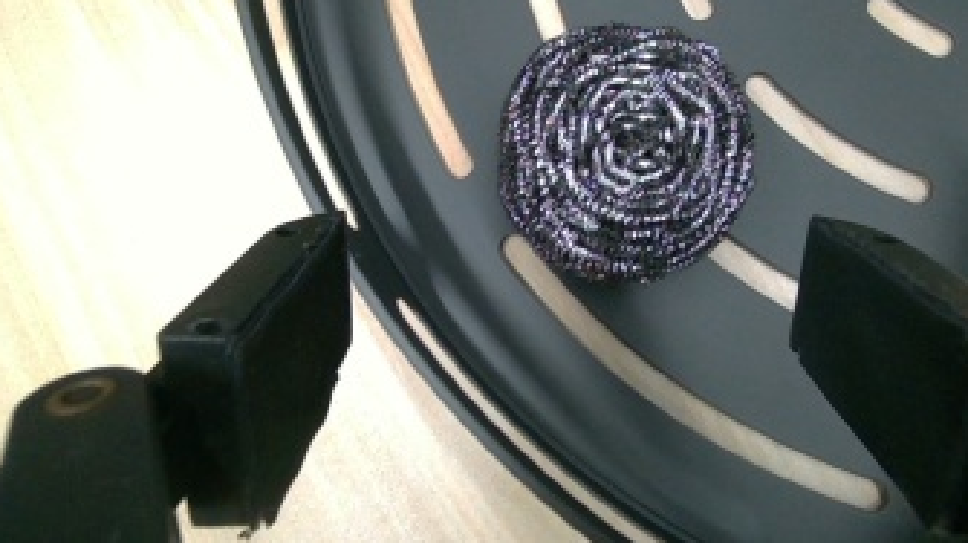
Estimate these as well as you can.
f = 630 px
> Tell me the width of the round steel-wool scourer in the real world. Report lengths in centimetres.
about 5.6 cm
